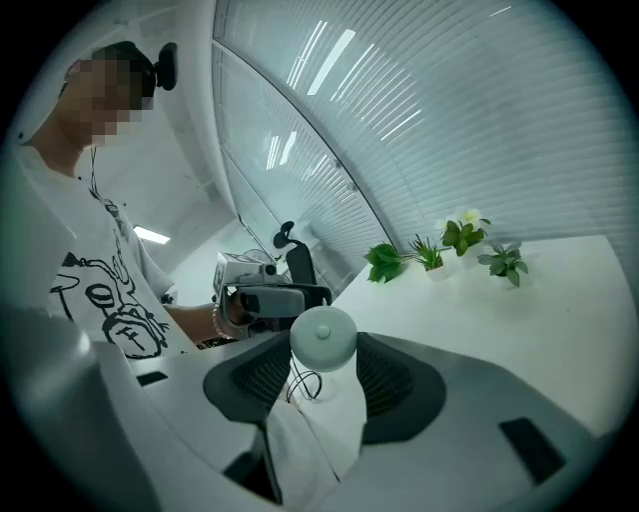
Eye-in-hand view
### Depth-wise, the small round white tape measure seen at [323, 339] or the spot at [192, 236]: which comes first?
The closer one is the small round white tape measure seen at [323, 339].

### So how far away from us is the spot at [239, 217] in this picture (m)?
3.84 meters, roughly.

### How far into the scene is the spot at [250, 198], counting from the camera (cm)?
Depth: 183 centimeters.

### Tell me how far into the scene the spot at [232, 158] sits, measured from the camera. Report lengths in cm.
The depth is 136 centimeters.

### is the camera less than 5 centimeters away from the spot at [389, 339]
No.

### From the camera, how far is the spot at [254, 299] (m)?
Close to 0.16 meters.

